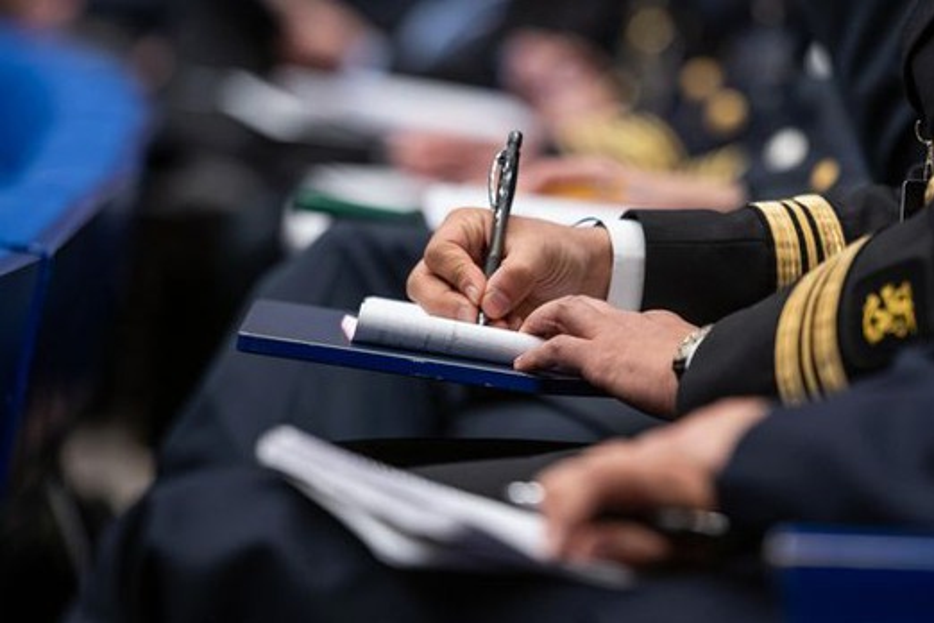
How far off is the stack of paper at column 419, row 512 from whoever took this picture? ~1.75 m.
Check if the black pen at column 652, row 520 is closer to camera than the white shirt cuff. Yes.
Distance of the blue folder at column 337, row 351 from the lens? ~2.02 m.
The spot at column 822, row 362 or the spot at column 398, row 523: which one is farther away from the camera? The spot at column 822, row 362.
Which has the larger distance to the camera, the spot at column 725, row 271 or the spot at column 857, row 419? The spot at column 725, row 271.
What is the distance between the blue folder at column 337, row 351 and the white shirt cuff at column 625, row 262, measured point to point? ~0.39 m.
